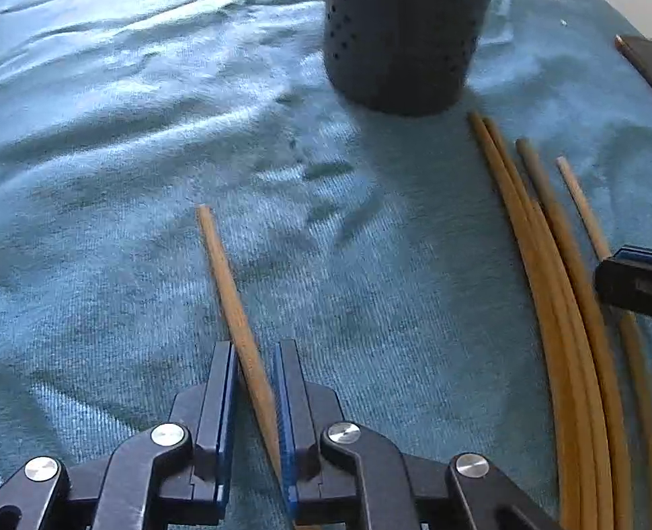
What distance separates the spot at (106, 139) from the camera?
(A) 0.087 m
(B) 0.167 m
B
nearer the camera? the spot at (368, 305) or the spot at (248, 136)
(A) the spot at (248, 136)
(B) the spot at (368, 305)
B
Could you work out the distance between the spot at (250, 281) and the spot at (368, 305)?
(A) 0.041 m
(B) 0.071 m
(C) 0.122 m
A
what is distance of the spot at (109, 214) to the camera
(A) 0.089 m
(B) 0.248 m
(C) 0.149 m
C
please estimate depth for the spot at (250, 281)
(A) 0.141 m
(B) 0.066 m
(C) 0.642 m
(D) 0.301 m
A
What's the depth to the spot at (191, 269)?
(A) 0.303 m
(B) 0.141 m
B
